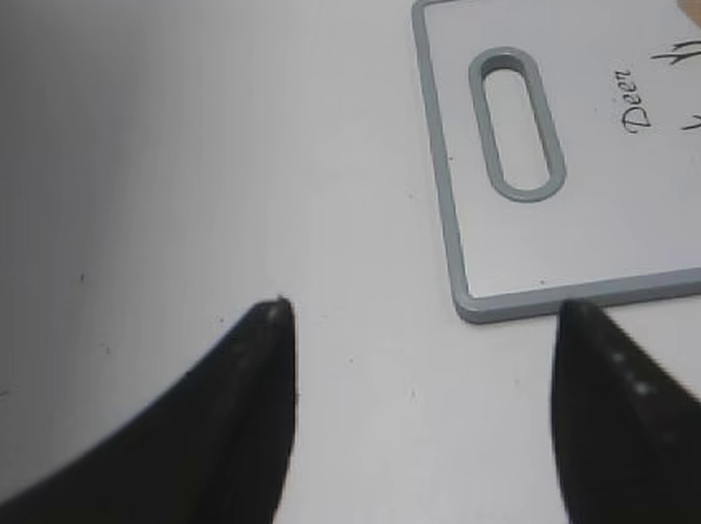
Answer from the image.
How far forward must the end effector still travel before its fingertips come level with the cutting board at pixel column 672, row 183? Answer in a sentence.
Along the tool axis, the cutting board at pixel column 672, row 183 sits beyond the tool tip by 262 millimetres.

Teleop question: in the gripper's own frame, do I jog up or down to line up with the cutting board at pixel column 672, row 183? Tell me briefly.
Go down.

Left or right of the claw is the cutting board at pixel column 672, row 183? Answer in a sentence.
Horizontally, the cutting board at pixel column 672, row 183 is offset from the gripper to the right.

